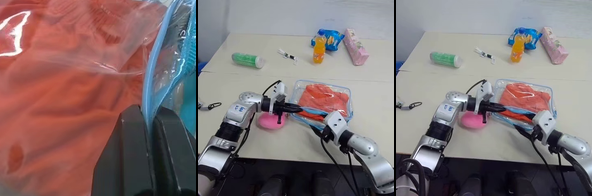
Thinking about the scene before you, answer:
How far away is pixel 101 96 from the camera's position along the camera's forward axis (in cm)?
13.9

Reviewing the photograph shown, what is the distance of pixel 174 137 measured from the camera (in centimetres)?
6.8

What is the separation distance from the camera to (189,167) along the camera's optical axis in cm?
6.0

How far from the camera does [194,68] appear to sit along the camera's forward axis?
100mm

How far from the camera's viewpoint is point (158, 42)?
0.110 m

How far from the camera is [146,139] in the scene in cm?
6.7

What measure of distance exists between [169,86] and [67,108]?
0.065 m

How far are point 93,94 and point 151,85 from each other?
55 millimetres

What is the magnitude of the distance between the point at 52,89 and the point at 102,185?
0.095 m

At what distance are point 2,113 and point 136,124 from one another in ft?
0.317

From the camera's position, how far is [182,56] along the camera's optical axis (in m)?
0.097

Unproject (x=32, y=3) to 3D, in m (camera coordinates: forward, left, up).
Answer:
(0.183, 0.047, 0.069)

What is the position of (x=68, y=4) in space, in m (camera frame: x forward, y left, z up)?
(0.181, 0.021, 0.068)

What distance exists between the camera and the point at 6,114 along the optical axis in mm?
144

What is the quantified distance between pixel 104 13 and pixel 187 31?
8.7cm

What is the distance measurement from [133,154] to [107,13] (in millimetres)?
137

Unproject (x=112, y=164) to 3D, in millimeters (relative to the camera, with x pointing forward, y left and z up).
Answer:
(64, -4, -17)

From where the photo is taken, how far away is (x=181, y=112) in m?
0.180
